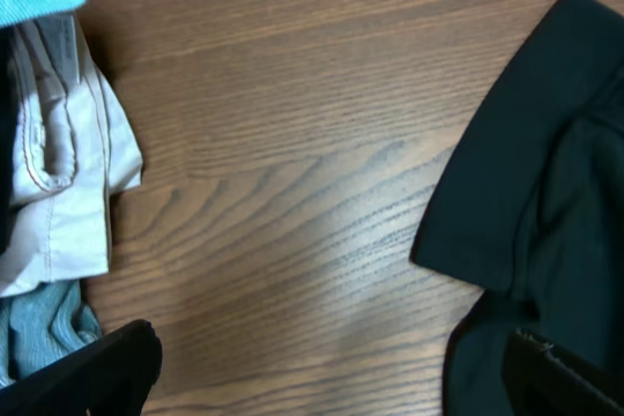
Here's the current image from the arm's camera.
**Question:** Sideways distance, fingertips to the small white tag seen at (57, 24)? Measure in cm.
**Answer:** About 15.3 cm to the left, I think.

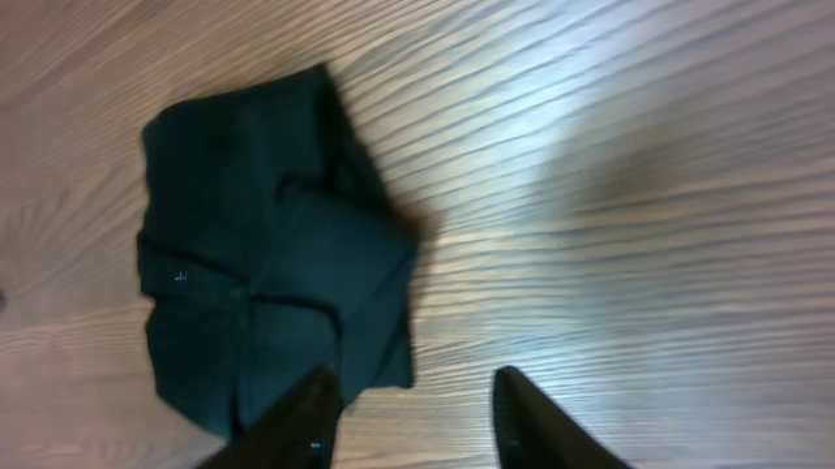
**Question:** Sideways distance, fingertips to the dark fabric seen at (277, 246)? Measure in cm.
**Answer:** About 8.7 cm to the left, I think.

